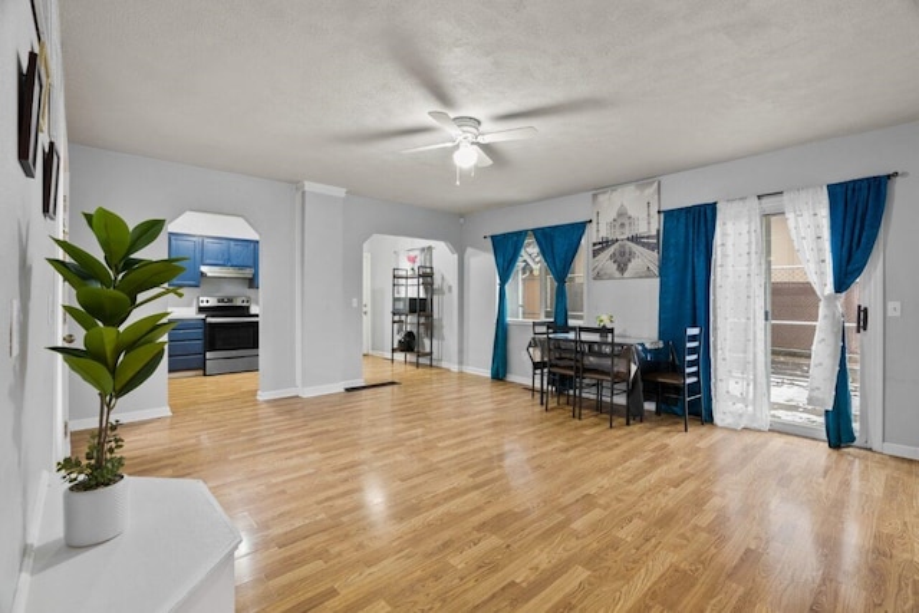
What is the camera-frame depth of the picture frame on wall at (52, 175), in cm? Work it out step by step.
Edge pixels: (51, 141), (50, 219)
Actual size parallel to the image plane ≈ 31.6 cm
Size in pixels = √((51 − 50)² + (219 − 141)²) = 78 px
Focal length ≈ 440 px
Distance from the camera = focal length × actual size / size in pixels = 440 × 31.6 / 78 = 178.3 cm
